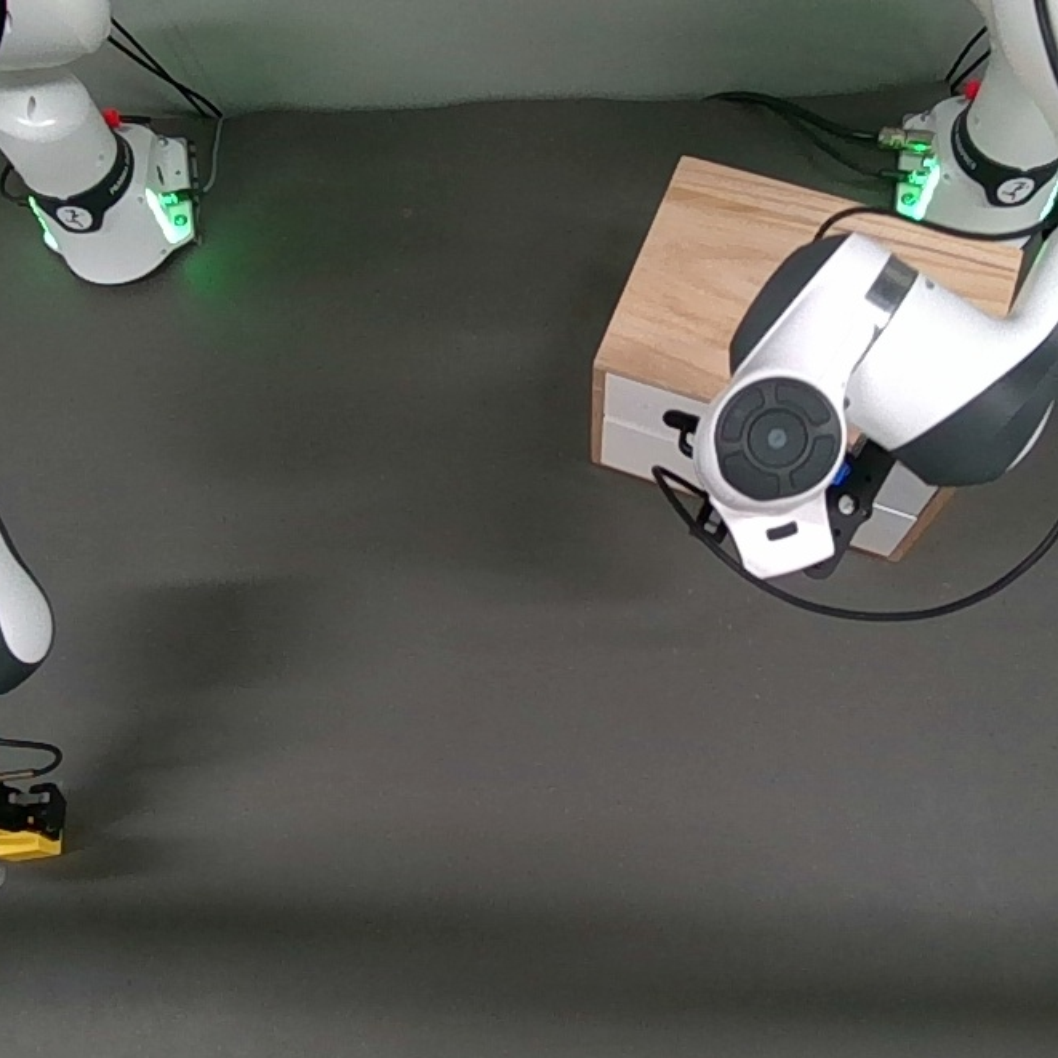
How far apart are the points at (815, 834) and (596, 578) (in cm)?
33.7
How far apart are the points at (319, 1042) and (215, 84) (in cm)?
114.3
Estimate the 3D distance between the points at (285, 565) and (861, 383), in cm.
70.3
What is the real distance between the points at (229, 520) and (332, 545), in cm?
12.0
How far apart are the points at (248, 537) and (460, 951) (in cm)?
49.0
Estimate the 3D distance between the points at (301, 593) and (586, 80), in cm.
75.2
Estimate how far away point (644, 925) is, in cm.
98.6
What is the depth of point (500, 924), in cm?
99.3
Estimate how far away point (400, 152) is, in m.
1.30
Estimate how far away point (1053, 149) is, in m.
1.08
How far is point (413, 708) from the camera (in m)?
1.07
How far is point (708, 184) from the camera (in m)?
1.02
